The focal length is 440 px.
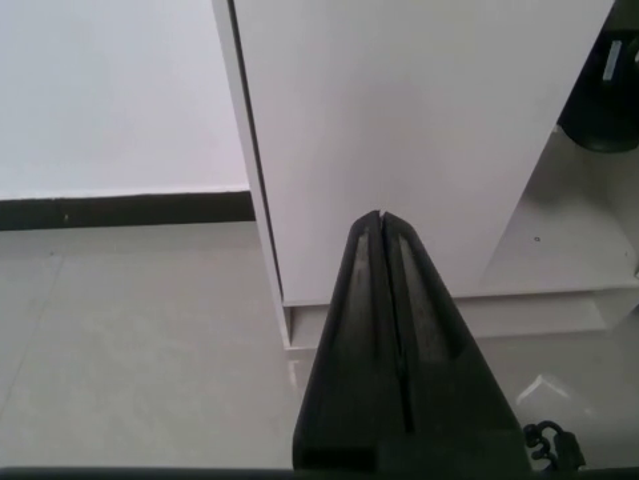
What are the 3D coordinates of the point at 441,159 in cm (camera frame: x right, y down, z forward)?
(8.8, -5.8, 30.9)

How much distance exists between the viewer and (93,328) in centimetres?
56.4

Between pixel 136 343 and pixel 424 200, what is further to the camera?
pixel 136 343

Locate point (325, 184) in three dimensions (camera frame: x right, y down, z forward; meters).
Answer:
(0.004, -0.041, 0.322)

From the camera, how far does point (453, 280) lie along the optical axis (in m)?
0.43

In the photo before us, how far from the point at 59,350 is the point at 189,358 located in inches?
6.39

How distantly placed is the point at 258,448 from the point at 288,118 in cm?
36.7

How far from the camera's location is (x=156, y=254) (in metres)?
0.63

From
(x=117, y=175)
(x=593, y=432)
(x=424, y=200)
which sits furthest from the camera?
(x=117, y=175)

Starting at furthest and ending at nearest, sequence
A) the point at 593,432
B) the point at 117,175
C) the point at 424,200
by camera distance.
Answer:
the point at 117,175 > the point at 593,432 > the point at 424,200

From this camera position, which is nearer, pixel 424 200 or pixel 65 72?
pixel 424 200

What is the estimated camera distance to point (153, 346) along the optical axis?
0.55 meters

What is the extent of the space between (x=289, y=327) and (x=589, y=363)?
37.9 cm

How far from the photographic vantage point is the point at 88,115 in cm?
53.1

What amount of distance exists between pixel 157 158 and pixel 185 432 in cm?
33.9

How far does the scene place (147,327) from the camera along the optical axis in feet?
1.85

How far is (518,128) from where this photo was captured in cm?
29.0

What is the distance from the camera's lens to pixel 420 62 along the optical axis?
0.827 ft

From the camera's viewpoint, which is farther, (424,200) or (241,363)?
(241,363)

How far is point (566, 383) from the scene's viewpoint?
0.51 m

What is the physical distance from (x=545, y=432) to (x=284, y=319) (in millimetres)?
324

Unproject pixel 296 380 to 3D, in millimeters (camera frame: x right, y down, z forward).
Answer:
(-28, 169, 519)

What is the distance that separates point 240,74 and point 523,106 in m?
0.18
